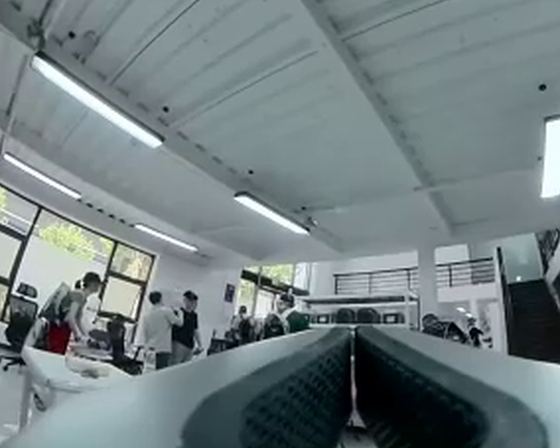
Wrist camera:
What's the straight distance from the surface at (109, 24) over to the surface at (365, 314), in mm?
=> 4069 millimeters.
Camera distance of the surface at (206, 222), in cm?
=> 472.5 centimeters.
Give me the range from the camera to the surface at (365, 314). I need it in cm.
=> 382.5 centimeters.
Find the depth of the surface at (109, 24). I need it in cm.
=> 174.0 centimeters.
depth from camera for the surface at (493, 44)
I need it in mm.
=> 1295 millimeters.
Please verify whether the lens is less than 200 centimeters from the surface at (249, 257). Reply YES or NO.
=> NO.
